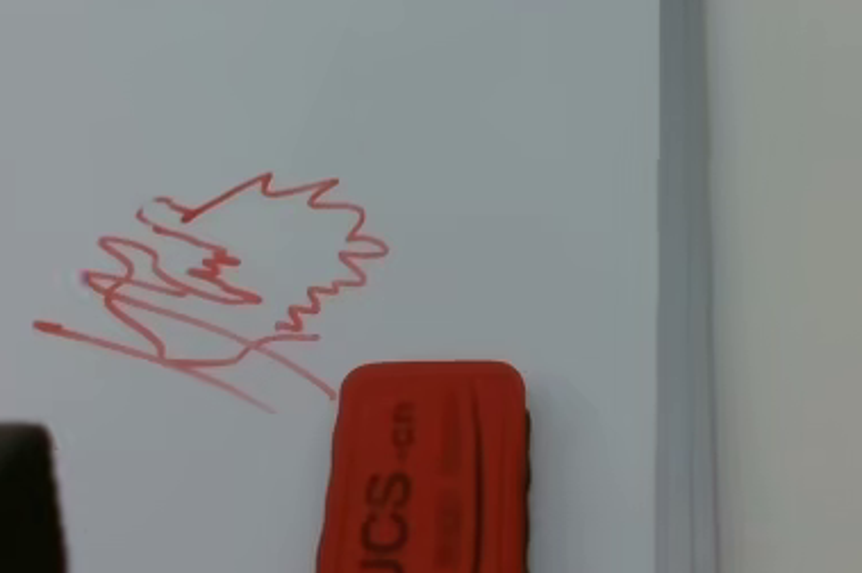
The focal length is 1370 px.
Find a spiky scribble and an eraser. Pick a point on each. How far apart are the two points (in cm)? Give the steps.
Spiky scribble: at (233, 271), depth ≈ 46.5 cm
Eraser: at (417, 510), depth ≈ 37.3 cm
Offset in the image plane ≈ 8.9 cm
Depth offset = 46.5 - 37.3 = 9.2 cm
Total distance = √(offset in the image plane² + depth offset²) = √(8.9² + 9.2²) = 12.8 cm
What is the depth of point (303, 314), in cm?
45.1
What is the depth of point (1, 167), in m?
0.51
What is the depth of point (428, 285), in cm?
45.6
